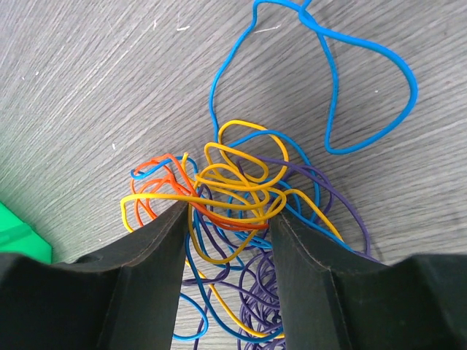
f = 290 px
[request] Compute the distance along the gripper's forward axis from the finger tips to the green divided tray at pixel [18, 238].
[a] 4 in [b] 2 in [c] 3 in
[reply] b
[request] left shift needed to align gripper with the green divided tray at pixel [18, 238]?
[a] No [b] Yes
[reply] b
